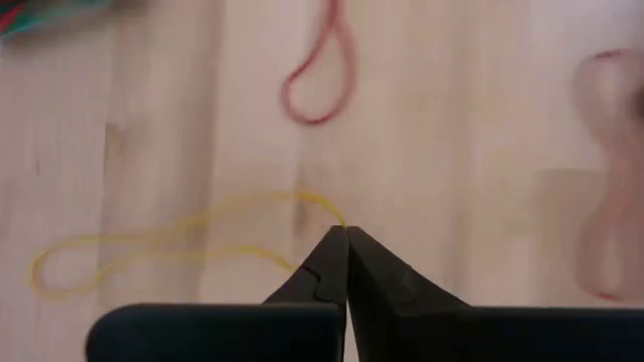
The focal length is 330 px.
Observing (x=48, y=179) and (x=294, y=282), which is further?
(x=48, y=179)

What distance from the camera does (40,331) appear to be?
149 mm

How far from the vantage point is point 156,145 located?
6.12 inches

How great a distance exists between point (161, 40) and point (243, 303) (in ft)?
0.437

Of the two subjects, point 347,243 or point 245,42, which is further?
point 245,42

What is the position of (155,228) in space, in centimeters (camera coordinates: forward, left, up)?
(15.5, 7.8, -2.2)

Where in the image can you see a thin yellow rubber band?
(172, 246)

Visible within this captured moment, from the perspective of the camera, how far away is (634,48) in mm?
188

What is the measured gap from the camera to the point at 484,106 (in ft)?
0.579

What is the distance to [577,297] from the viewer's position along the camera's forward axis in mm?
183

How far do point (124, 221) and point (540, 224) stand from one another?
0.217m

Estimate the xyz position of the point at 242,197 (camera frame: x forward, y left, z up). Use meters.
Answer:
(0.160, 0.038, -0.007)

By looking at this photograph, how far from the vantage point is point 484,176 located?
6.93 inches

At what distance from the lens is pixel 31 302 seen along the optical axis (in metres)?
0.148

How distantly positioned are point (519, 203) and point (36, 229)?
243mm

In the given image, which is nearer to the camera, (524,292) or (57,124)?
(57,124)

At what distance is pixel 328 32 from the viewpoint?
166 millimetres

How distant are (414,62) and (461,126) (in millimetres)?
42
